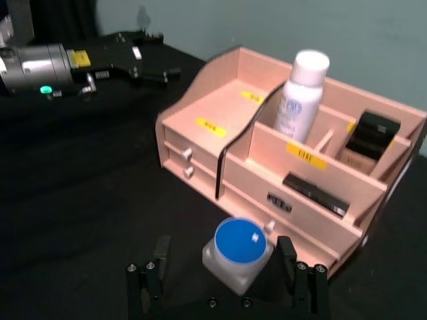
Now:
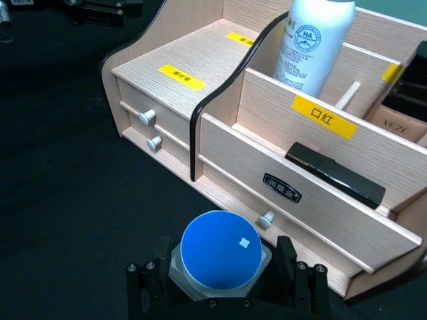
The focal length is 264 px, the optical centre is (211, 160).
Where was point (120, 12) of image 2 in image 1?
[166, 80]
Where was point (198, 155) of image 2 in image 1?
[222, 181]
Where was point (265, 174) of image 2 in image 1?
[268, 193]
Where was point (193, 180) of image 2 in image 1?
[217, 199]
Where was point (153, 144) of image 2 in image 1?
[188, 173]
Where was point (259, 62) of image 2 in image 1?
[264, 117]
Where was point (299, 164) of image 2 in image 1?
[291, 188]
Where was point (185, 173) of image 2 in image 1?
[211, 194]
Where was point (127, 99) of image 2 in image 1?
[170, 141]
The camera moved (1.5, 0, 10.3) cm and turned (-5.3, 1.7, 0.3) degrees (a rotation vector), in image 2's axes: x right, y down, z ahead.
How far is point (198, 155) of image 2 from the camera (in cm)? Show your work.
Match in image 1: (222, 181)
Lens distortion: small
With the camera's turn undone = (222, 181) rotated by (5.3, -1.7, -0.3) degrees = (214, 156)
Shift in x = 214 - 198 = 16 px
Pixels from centre = 214 - 211 = 3 px
Depth = (focal length * move right - pixels from centre * move ahead) / shift = (264 * 1.5 - 3 * 10.3) / 16 = (396 - 30.9) / 16 = 365.1 / 16 = 22.8 cm
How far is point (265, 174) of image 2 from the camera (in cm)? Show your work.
Match in image 1: (268, 193)
Lens distortion: small
With the camera's turn undone = (268, 193) rotated by (5.3, -1.7, -0.3) degrees = (260, 168)
Shift in y = 168 - 174 = -6 px, too small to triangulate
Estimated depth: about 18.9 cm
